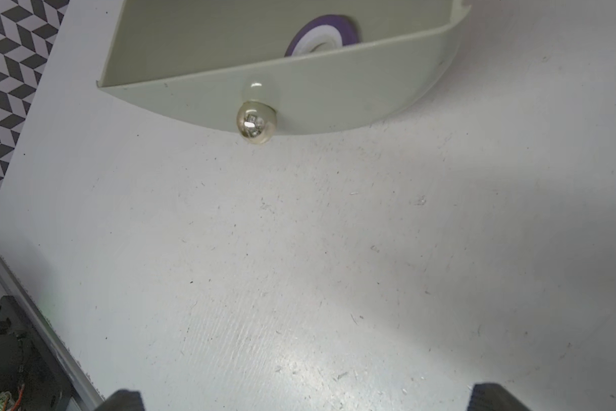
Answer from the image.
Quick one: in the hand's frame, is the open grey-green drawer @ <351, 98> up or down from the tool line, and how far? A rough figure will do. The up/down move of the end effector in its own frame that lines it up with the open grey-green drawer @ <351, 98> is 6 cm up.
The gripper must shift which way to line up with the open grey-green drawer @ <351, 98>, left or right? Relative to my fingers, the open grey-green drawer @ <351, 98> is on my right.
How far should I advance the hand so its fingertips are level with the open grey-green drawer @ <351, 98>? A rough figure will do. In the pointing direction, the distance still to close between the jaws and the open grey-green drawer @ <351, 98> is 10 cm.
